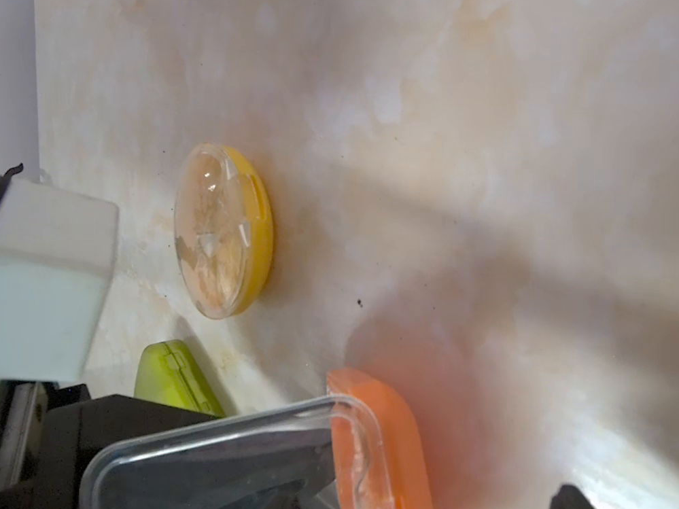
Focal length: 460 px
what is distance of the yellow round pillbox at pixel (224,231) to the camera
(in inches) Close to 8.7 inches.
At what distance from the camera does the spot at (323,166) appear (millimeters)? About 186 millimeters from the camera.
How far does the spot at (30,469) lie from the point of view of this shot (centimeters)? Depth: 15.5 centimeters.
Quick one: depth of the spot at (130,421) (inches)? Close to 6.3 inches.
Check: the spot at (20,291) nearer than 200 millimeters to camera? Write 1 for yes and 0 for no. 1
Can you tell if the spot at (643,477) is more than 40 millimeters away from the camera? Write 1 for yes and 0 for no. 1
